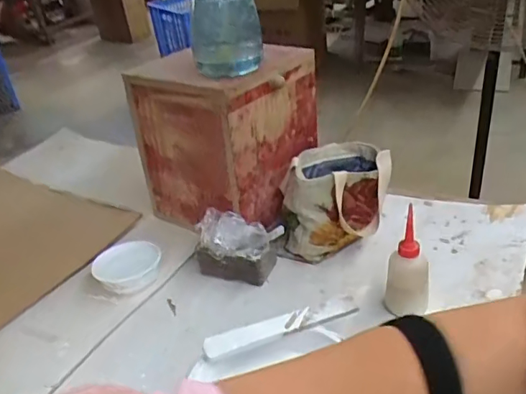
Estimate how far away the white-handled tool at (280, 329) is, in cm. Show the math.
Opposite edges: (204, 354), (357, 306)
Actual size across the view ≈ 20.1 cm
Size in the image = √((357 − 204)² + (354 − 306)²) = 160 px
Focal length ≈ 520 px
Distance from the camera = focal length × actual size / size in the image = 520 × 20.1 / 160 = 65.3 cm
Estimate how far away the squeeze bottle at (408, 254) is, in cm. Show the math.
Opposite edges: (410, 202), (409, 314)
Actual size across the view ≈ 16.1 cm
Size in the image = √((410 − 409)² + (314 − 202)²) = 112 px
Distance from the camera = focal length × actual size / size in the image = 520 × 16.1 / 112 = 74.8 cm
